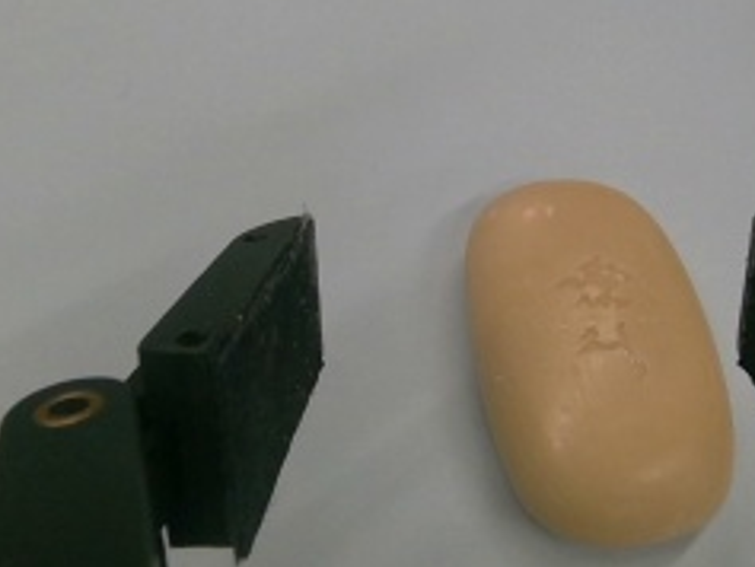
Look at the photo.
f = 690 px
Q1. Would the peach-coloured oval soap bar located at (597,361) go between two walls 3.1 cm apart? Write 1 for yes and 0 for no.
A1. 0

Q2. Need to know how long the peach-coloured oval soap bar located at (597,361) is before moving on. [centimetres]
A2. 8.8

